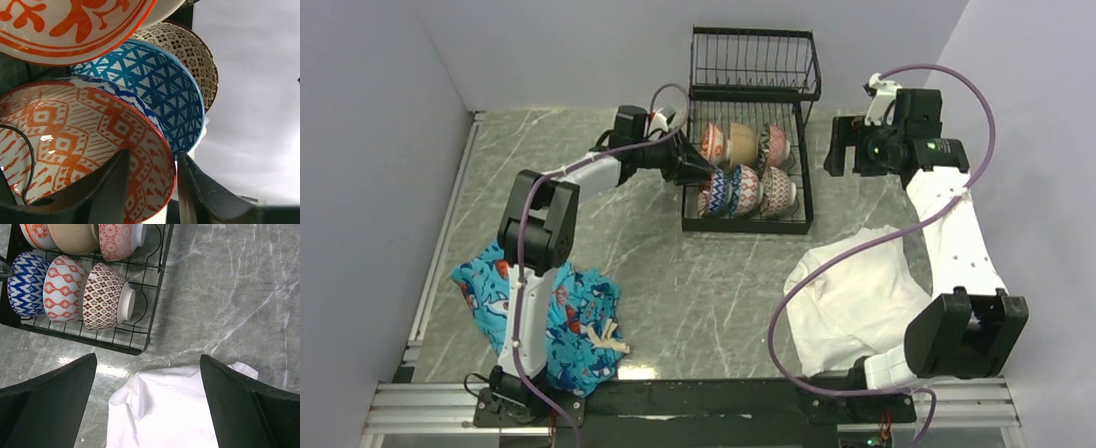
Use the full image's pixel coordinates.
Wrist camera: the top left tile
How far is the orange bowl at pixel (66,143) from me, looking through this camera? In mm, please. 182 millimeters
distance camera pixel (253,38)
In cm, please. 60.2 centimeters
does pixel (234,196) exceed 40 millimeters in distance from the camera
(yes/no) yes
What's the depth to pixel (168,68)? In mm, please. 188 millimeters
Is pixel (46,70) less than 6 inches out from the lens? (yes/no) no
